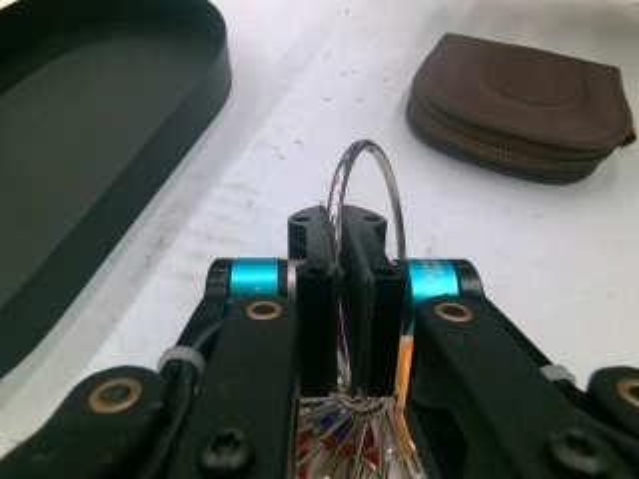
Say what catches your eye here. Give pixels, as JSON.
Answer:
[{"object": "large wire key ring", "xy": [368, 146]}]

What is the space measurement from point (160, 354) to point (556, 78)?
23.9 centimetres

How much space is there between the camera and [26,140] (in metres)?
0.235

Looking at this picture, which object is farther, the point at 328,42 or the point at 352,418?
the point at 328,42

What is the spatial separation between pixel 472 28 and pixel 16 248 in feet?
1.048

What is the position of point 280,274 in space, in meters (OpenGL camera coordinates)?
(-0.007, -0.007, -0.082)

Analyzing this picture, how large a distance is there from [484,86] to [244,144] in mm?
130

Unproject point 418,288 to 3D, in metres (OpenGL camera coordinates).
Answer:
(0.019, -0.009, -0.083)

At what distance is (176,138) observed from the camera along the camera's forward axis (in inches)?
8.58

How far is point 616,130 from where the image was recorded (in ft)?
0.709

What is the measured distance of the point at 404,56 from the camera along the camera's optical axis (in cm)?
29.3

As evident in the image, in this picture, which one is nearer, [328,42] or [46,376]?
[46,376]

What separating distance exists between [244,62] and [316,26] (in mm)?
66

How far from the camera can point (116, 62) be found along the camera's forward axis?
11.02 inches

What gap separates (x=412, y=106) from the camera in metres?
0.242

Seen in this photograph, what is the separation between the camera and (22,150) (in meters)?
0.230

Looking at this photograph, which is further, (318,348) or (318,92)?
(318,92)

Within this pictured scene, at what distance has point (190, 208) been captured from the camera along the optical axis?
21.2 cm
